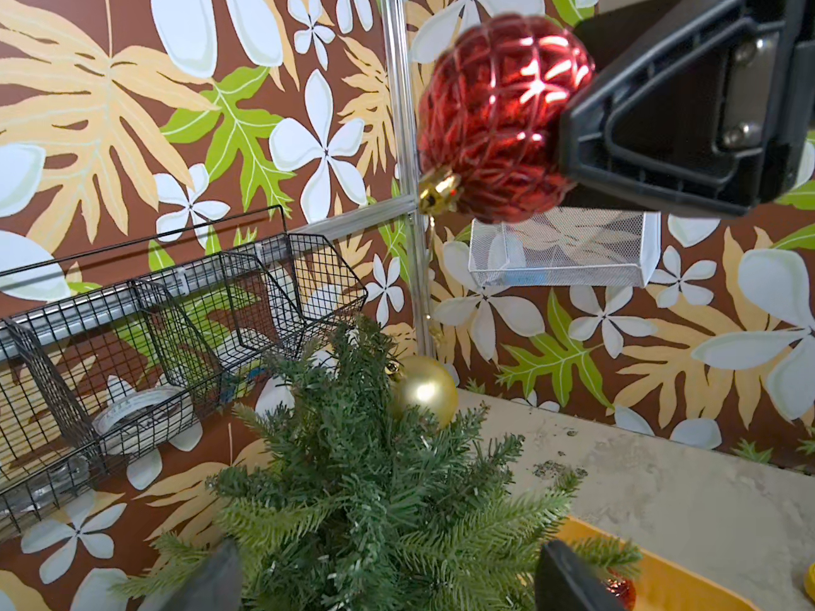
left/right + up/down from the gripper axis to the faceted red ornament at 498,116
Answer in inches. Right 1.1 in, up 3.3 in.
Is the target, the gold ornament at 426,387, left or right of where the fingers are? Right.
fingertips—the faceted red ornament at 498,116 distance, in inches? 4.2 in.
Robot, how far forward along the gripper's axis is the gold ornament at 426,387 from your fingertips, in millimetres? 179 mm.
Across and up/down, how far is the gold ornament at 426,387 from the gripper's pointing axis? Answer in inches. Right 1.0 in, down 3.1 in.
